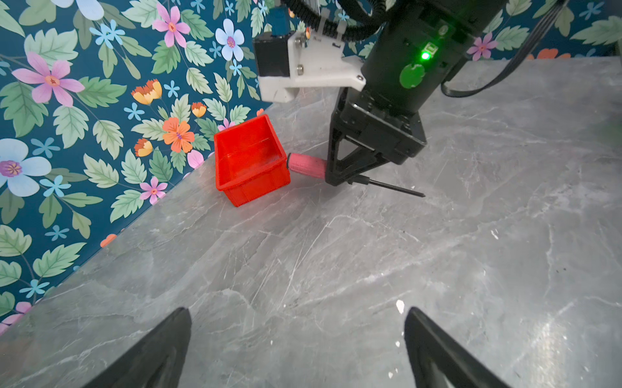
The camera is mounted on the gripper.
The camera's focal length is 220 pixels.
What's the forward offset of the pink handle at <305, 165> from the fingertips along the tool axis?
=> 0.172 m in the pointing direction.
